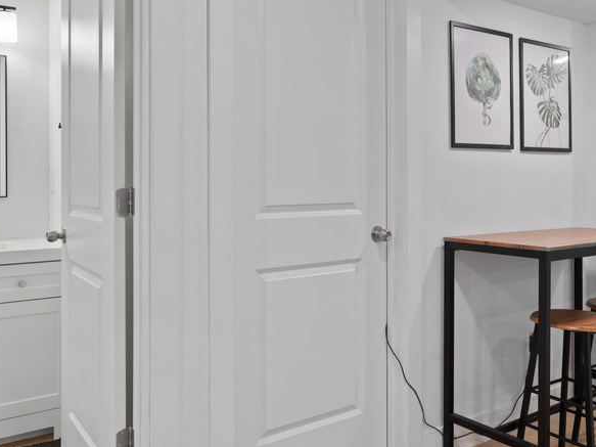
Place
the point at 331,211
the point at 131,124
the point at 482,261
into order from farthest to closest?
the point at 482,261 > the point at 331,211 > the point at 131,124

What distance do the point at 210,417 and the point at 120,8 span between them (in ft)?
4.25

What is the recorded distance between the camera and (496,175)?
2764 mm

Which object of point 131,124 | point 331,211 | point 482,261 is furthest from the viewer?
point 482,261

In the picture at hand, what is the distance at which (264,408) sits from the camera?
217 cm

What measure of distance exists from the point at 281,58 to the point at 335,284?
87 cm

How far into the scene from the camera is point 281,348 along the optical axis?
7.21 ft

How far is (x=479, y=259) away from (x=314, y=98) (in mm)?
1086

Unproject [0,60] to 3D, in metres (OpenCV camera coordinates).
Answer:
(-1.55, -0.85, 3.14)

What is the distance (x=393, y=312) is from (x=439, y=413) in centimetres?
51

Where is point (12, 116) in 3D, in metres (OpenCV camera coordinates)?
(-1.51, -0.57, 3.20)

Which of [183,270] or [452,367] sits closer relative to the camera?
[183,270]

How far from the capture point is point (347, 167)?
232cm

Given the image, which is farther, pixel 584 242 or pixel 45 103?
pixel 45 103

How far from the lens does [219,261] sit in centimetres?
194

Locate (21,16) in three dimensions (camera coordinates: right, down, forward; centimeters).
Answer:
(-148, -111, 320)

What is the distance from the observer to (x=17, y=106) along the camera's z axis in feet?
10.5

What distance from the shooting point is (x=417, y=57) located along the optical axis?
238 cm

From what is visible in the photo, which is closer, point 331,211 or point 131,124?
point 131,124

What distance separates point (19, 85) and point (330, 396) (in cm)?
229

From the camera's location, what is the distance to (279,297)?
2.18m

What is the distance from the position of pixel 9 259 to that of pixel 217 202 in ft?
4.28

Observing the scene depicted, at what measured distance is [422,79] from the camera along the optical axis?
2.45 metres
